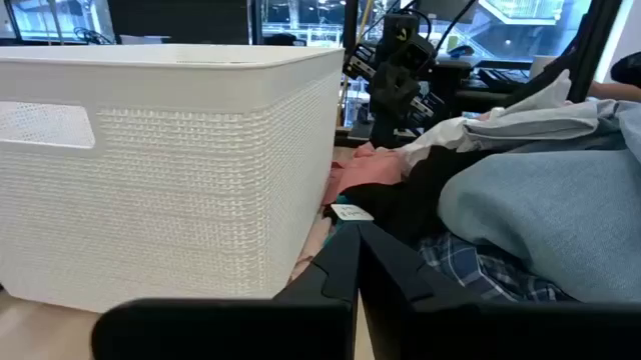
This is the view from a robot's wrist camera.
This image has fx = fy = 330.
The real-world distance between the surface at 511,149 and the surface at 106,123 is approximately thirty-eight centimetres.
The surface at 177,219 is at a depth of twenty-four centimetres.
From where the picture was taken, the surface at 106,123 is about twenty centimetres away.
Looking through the camera, the surface at 165,26 is about three hundred twenty centimetres away.
Between the surface at 511,149 and the surface at 166,18, the one lying at greater depth is the surface at 166,18.
